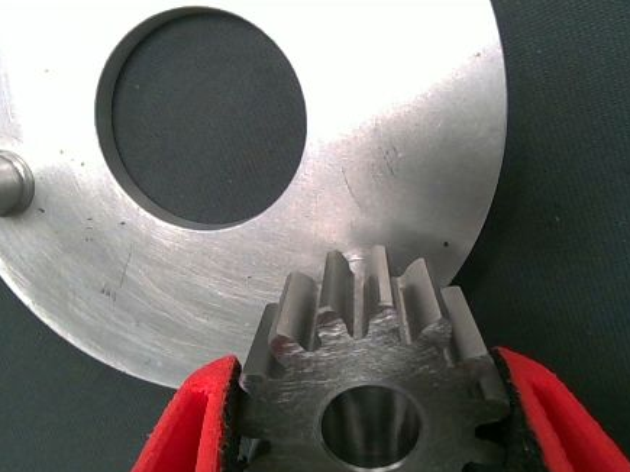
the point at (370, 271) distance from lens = 10 cm
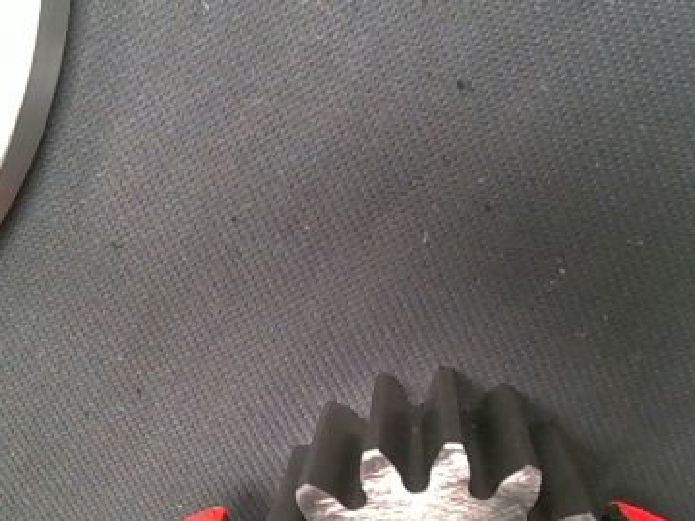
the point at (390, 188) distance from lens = 10 cm
